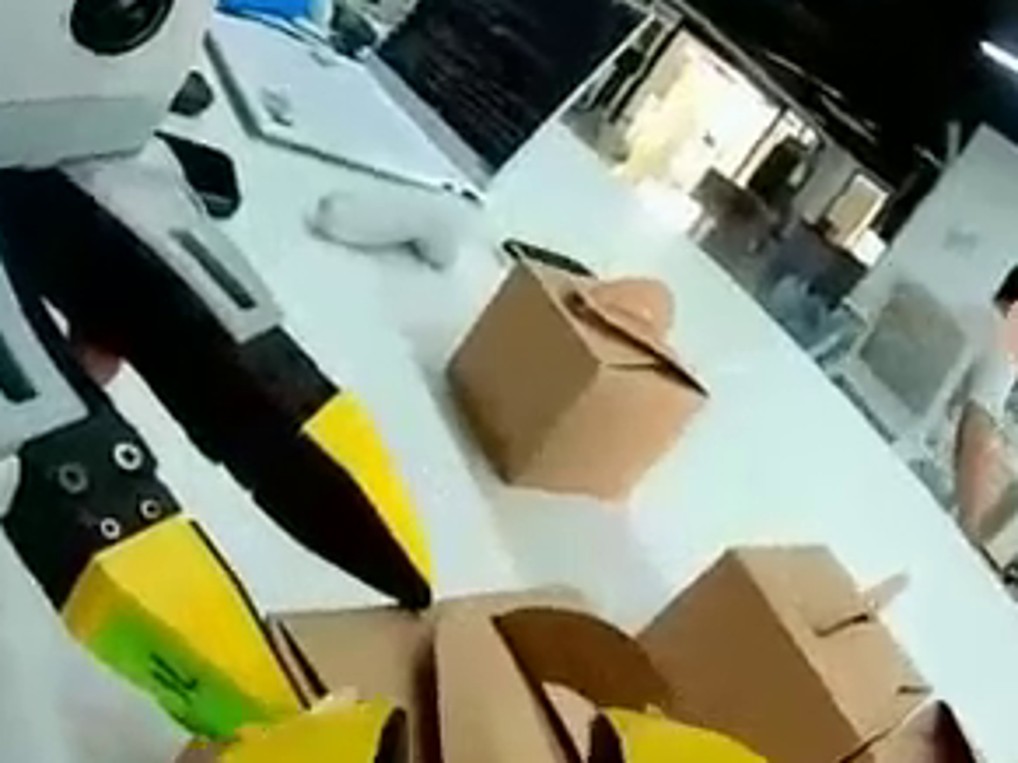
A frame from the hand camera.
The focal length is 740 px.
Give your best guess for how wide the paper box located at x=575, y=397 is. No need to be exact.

Roughly 0.14 m.

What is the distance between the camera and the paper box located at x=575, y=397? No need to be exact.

Roughly 0.35 m.

